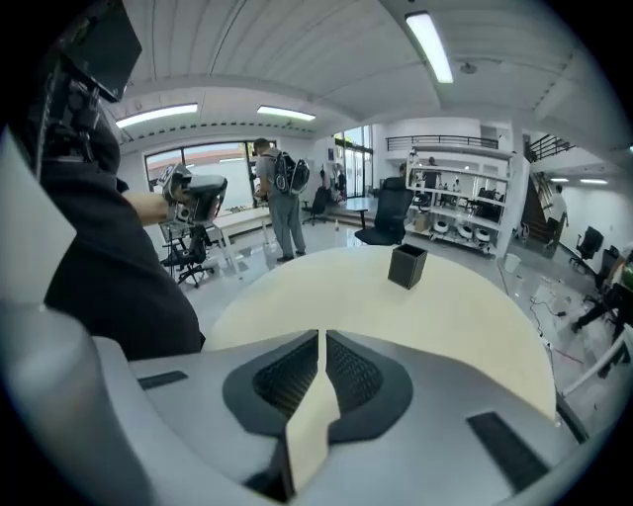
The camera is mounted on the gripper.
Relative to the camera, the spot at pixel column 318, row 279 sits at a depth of 0.55m.
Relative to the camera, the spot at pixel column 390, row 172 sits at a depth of 6.22m.
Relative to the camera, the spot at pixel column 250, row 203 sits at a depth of 4.10m.
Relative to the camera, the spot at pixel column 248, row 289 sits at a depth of 0.51m.
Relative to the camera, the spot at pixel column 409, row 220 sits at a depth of 3.15m.
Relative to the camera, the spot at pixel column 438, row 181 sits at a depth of 3.31m.
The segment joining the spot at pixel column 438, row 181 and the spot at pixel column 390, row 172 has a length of 3.47m.
